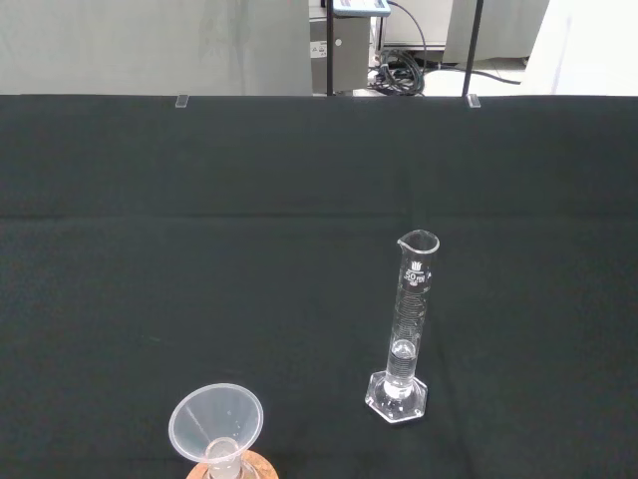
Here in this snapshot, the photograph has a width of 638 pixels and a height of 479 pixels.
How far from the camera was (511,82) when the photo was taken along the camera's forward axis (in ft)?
8.73

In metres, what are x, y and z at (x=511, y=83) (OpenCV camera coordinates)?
(0.825, -0.683, 2.658)

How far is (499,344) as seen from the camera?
0.65 metres

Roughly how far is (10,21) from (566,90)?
4.865 feet

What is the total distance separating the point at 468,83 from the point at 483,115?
1.42 metres

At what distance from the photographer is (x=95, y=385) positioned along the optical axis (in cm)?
59.6

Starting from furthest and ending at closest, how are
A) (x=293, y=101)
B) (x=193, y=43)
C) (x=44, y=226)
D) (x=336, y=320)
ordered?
(x=193, y=43) > (x=293, y=101) > (x=44, y=226) > (x=336, y=320)

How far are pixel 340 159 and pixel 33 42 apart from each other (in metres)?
1.26

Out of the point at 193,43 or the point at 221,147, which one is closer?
the point at 221,147

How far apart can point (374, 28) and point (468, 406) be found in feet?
7.85

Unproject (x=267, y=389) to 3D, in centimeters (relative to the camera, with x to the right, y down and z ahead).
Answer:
(-5.3, 14.6, 59.5)

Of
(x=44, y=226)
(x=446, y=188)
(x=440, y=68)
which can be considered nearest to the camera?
(x=44, y=226)

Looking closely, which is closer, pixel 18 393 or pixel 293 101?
pixel 18 393

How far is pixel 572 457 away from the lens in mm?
549

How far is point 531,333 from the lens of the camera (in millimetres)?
658

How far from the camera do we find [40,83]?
1.81m

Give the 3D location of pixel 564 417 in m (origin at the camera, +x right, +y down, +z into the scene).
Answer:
(0.229, 0.167, 0.580)

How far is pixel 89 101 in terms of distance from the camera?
102.4 cm

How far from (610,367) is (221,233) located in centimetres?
46.8

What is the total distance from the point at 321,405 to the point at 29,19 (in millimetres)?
1582

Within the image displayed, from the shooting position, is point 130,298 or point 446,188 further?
point 446,188

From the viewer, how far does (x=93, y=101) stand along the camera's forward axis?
1.02 meters

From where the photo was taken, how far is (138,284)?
701 mm
